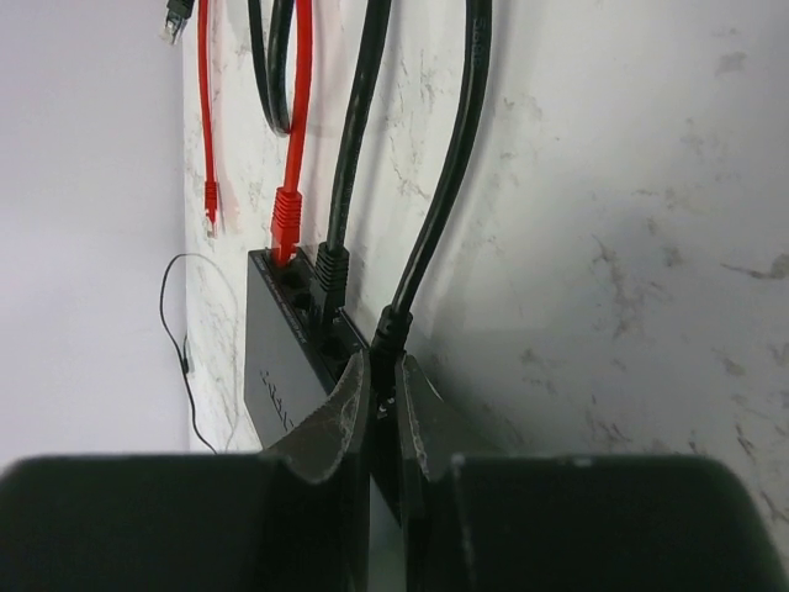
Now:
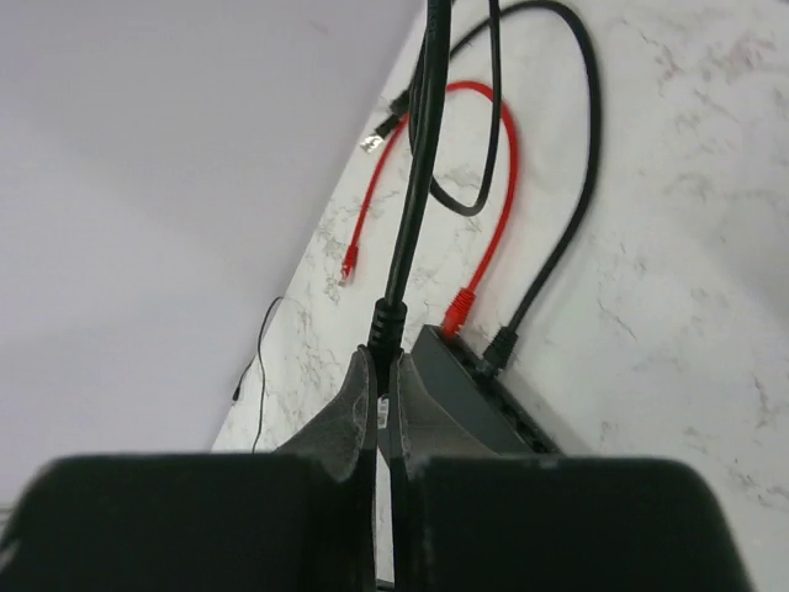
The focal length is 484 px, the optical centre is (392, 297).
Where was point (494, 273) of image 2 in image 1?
[302, 164]
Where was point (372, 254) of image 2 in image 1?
[220, 180]
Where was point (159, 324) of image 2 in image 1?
[60, 318]
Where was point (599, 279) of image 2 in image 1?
[390, 131]
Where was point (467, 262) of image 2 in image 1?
[280, 158]
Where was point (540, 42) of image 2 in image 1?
out of view
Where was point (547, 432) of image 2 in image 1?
hidden
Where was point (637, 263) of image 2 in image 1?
[423, 85]
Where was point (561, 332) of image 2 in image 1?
[370, 229]
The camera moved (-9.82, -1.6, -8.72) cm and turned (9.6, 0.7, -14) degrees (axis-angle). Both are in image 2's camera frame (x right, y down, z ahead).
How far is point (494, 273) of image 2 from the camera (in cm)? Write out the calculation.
Same point in image 1: (302, 164)
Lens distortion: small
Without the rotation = (302, 164) rotated by (-9.6, -0.7, 14) degrees = (323, 229)
Parallax in x = 323 - 494 = -171 px
Pixels from centre = 323 - 392 = -69 px
Depth = (focal length * move right - pixels from centre * move ahead) / parallax = (484 * (-9.82) - (-69) * (-8.72)) / (-171) = (-4752.88 - 601.68) / (-171) = -5354.56 / (-171) = 31.3 cm
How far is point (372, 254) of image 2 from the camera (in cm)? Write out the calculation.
Same point in image 1: (220, 180)
Lens distortion: small
Without the rotation = (220, 180) rotated by (-9.6, -0.7, 14) degrees = (242, 225)
Parallax in x = 242 - 372 = -130 px
Pixels from centre = 242 - 392 = -150 px
Depth = (focal length * move right - pixels from centre * move ahead) / parallax = (484 * (-9.82) - (-150) * (-8.72)) / (-130) = (-4752.88 - 1308) / (-130) = -6060.88 / (-130) = 46.6 cm
